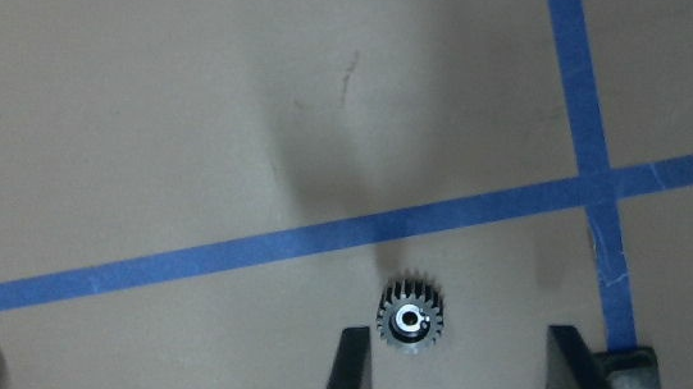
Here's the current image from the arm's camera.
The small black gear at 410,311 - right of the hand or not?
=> no
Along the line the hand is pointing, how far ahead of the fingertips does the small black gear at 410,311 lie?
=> 1.4 in.
